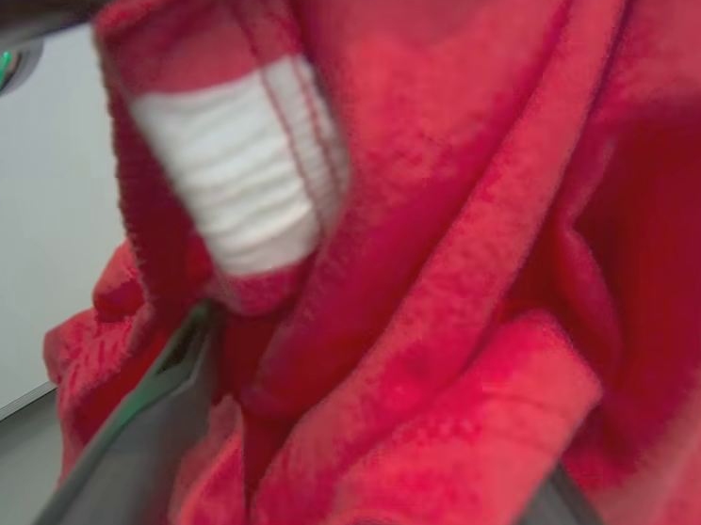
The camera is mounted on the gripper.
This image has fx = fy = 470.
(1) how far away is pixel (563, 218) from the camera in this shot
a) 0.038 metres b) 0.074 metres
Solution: b
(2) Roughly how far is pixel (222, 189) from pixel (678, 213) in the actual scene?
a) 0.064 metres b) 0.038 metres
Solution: a
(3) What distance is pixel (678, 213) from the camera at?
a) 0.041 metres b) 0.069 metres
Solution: b
